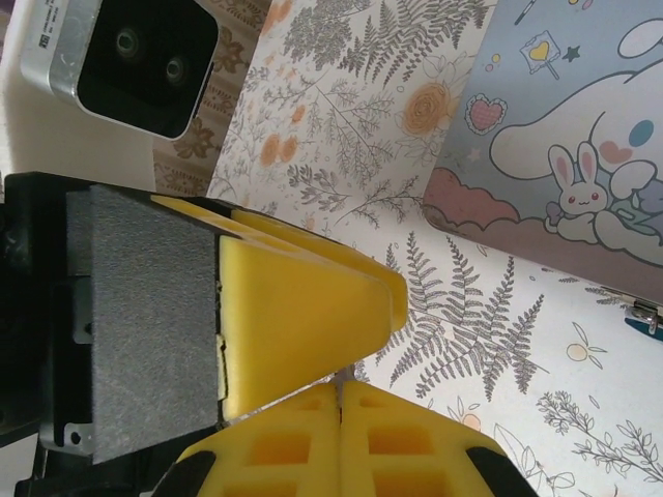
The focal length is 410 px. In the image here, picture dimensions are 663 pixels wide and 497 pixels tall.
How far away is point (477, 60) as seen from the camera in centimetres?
17.1

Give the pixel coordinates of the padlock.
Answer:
[642,317]

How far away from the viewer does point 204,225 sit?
0.081 m

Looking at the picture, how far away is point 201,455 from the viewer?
0.063m

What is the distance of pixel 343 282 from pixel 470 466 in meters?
0.040

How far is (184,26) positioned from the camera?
0.405 ft

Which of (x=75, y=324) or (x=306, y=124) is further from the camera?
(x=306, y=124)

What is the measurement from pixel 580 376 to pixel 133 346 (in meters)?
0.187

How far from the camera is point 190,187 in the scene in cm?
64.8

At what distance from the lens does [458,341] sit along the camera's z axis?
231mm

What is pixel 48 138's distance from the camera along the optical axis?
0.380ft

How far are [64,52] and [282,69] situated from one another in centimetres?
40.8

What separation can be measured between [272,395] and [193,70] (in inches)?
4.29

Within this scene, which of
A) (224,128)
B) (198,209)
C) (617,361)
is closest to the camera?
(198,209)

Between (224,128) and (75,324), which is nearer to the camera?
(75,324)

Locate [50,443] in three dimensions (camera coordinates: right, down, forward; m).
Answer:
(-0.068, 0.047, 0.095)

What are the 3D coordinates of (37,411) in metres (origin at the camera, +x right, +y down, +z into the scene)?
(-0.073, 0.040, 0.098)

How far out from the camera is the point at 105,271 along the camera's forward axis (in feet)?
0.271
